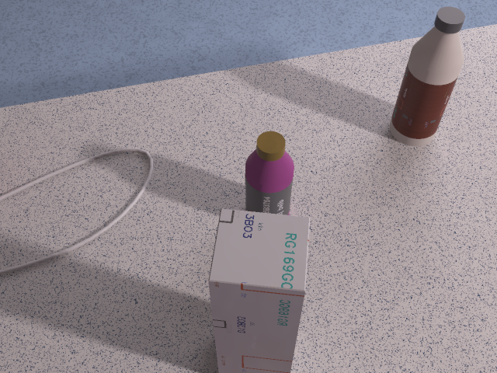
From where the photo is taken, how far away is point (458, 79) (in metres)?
0.86

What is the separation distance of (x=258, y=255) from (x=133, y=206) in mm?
324

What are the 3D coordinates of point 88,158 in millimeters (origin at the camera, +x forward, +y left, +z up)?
(772, 208, 37)

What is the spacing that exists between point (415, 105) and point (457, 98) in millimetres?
141

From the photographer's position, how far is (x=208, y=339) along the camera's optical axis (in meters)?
0.63

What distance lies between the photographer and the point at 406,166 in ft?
2.51

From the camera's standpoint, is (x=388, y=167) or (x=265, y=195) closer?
(x=265, y=195)

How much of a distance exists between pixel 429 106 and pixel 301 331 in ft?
1.02

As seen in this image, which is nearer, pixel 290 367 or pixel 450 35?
pixel 290 367

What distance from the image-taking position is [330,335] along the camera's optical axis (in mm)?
633

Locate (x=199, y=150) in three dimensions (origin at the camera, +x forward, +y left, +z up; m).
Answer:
(0.780, 0.064, 0.047)

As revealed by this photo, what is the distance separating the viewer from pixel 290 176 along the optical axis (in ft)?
2.10

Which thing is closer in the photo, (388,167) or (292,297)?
(292,297)

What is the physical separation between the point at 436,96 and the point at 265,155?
24.1cm

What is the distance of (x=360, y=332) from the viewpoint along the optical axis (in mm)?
635

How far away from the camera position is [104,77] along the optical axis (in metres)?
1.86

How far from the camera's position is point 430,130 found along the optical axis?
764mm
